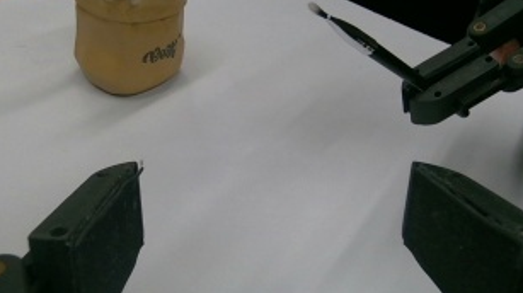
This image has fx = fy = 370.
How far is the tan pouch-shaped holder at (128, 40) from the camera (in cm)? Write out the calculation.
True span: about 7.6 cm
Opposite edges: (76, 29), (182, 26)
Apparent span = sqrt((182 - 76)^2 + (29 - 26)^2) = 106 px
Depth = focal length * true span / apparent span = 370 * 7.6 / 106 = 26.5 cm
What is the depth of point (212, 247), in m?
0.208
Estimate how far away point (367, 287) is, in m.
0.206
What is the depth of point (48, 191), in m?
0.217
